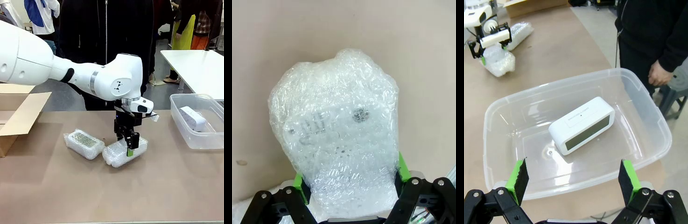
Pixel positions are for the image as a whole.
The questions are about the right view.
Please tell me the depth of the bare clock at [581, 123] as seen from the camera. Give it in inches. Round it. 13
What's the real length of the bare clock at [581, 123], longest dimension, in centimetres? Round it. 13
